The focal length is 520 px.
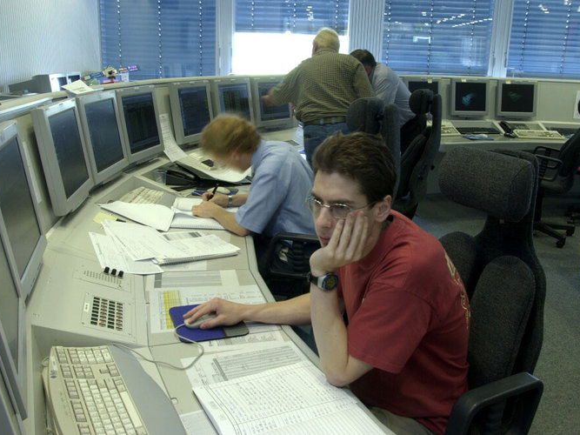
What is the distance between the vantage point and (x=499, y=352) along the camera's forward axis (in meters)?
1.18

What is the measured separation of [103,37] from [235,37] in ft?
4.77

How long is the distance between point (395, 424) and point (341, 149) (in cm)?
60

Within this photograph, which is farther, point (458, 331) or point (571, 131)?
point (571, 131)

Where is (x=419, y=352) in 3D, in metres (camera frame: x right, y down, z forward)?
(0.28, 0.29, 1.13)

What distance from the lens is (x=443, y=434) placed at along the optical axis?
113 centimetres

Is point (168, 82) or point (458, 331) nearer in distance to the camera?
point (458, 331)

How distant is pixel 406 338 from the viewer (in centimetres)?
101

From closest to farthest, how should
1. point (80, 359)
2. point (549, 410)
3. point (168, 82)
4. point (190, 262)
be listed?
point (80, 359), point (190, 262), point (549, 410), point (168, 82)

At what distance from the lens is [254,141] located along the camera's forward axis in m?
2.12

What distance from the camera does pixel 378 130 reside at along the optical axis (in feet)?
8.55

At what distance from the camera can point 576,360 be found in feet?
7.78

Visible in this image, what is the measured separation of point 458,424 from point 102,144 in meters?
1.63

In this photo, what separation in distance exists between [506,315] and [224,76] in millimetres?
2811

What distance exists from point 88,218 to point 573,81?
15.1 feet

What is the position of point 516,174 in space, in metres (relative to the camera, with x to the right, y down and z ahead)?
(0.51, -0.10, 1.18)

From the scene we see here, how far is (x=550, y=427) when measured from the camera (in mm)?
1899

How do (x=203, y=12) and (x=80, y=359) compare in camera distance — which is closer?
(x=80, y=359)

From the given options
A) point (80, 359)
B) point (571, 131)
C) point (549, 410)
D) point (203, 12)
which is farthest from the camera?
point (203, 12)

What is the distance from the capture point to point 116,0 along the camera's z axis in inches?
221

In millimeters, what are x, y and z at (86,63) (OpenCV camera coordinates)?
(-2186, -1649, 5622)

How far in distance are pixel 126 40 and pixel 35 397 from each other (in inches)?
215

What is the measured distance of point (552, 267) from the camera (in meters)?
3.43
